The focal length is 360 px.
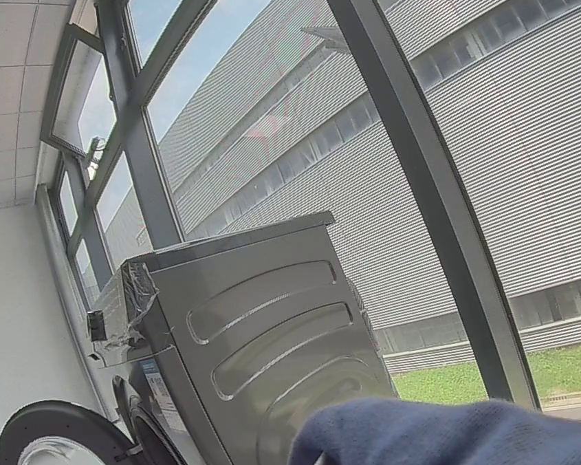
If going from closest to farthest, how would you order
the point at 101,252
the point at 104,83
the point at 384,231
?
the point at 384,231, the point at 104,83, the point at 101,252

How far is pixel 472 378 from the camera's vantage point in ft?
2.912

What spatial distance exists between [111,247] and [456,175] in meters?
2.959

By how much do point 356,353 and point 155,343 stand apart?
1.179 feet

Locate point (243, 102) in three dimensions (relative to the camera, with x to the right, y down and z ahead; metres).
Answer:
(-0.197, -0.524, 1.417)

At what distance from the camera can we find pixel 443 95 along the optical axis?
839 mm

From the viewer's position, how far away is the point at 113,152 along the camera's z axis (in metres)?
2.469

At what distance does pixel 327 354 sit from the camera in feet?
1.917

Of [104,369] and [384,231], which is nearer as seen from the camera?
[104,369]

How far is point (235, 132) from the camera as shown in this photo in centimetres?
148.8

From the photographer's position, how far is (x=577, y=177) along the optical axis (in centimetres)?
65.2

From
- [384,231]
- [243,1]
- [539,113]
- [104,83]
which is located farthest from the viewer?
[104,83]

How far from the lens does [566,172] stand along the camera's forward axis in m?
0.667

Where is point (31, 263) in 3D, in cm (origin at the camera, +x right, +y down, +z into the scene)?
(-311.8, 31.5, 386.6)

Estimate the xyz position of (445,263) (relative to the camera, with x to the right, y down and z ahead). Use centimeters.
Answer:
(36.5, 7.1, 79.0)

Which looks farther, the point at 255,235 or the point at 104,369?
the point at 104,369

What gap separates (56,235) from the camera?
4044mm

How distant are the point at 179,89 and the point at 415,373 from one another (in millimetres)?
1700

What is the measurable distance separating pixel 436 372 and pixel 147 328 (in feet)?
2.874

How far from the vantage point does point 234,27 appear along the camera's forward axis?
1.404 m

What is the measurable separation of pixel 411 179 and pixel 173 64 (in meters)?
1.526

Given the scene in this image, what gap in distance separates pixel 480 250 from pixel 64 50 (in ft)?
9.331

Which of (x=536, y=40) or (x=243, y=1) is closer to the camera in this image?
(x=536, y=40)
